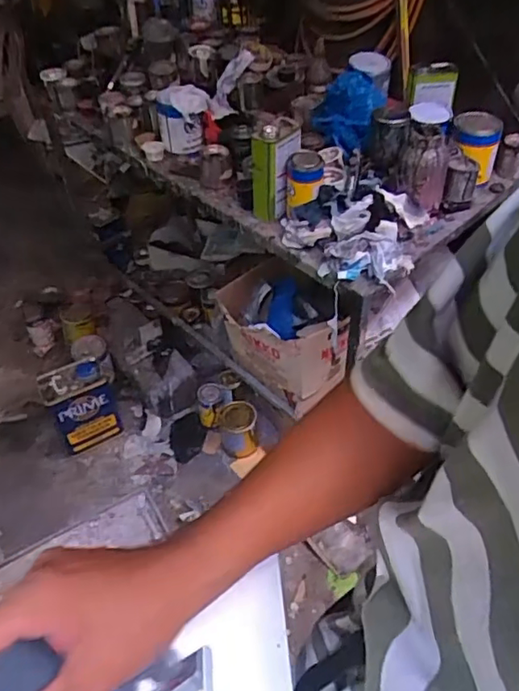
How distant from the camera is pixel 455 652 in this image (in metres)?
0.292

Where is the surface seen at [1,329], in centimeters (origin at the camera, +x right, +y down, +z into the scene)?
(-88.3, -5.6, 199.0)

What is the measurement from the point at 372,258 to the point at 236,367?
0.684 m

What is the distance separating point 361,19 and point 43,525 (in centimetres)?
163.1

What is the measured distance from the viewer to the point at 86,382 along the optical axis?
149.9 cm

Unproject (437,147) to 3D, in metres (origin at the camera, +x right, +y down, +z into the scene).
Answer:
(0.343, -0.382, 1.064)

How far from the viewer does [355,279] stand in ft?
3.367

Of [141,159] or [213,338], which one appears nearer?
[141,159]

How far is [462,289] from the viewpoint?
36.8 centimetres

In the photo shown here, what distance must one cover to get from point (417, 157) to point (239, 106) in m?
0.503

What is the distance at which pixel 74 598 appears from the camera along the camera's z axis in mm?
318

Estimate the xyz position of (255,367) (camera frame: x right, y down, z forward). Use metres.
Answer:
(-0.011, 0.059, 1.521)

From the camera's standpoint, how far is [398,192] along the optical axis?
114.3 cm

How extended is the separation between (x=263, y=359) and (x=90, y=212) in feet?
3.600

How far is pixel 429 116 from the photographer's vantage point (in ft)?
4.389

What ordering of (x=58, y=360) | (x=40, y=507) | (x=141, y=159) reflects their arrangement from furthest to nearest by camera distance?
(x=58, y=360) > (x=40, y=507) > (x=141, y=159)

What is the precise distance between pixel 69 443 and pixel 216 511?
1.301 m

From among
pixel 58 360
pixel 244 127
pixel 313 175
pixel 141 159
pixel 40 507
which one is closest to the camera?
pixel 313 175

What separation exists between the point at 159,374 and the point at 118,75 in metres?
0.822

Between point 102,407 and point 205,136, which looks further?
point 102,407

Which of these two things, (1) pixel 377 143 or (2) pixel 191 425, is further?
(2) pixel 191 425

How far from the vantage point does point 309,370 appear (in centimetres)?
136.5

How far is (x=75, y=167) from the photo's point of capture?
219.1cm
